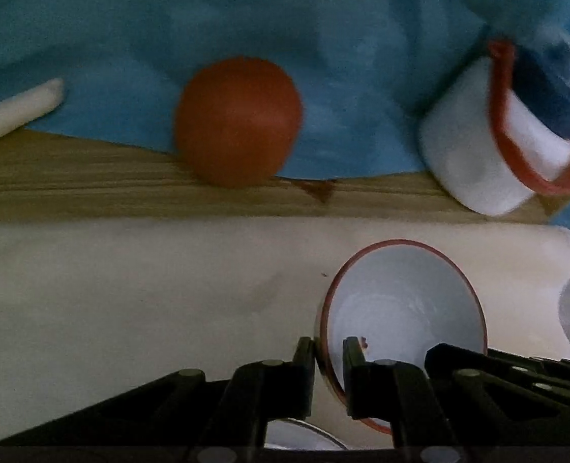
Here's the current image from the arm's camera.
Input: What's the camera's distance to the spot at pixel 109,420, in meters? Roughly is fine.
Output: 0.07 meters.
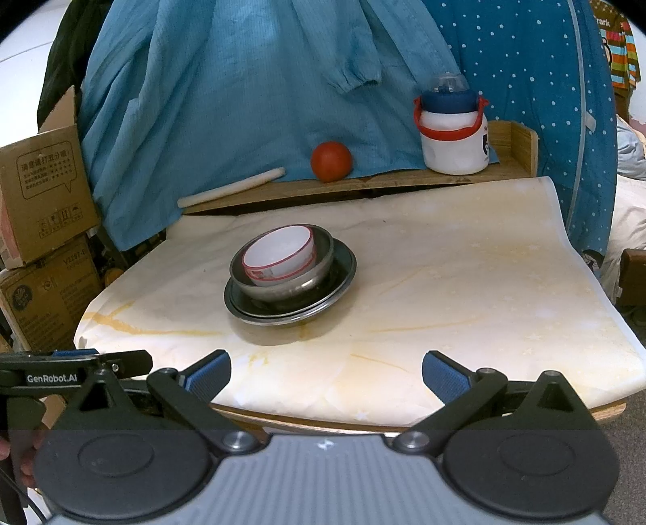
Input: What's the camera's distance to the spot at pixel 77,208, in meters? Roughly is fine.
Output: 0.35 meters.
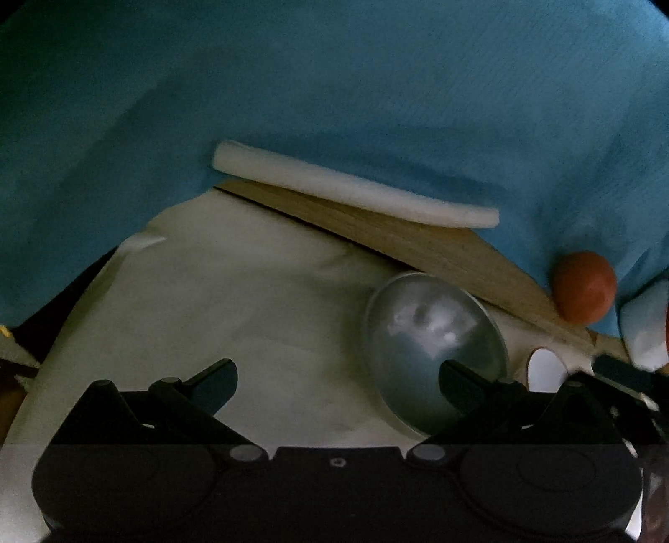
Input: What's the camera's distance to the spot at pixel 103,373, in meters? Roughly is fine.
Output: 0.13 meters.
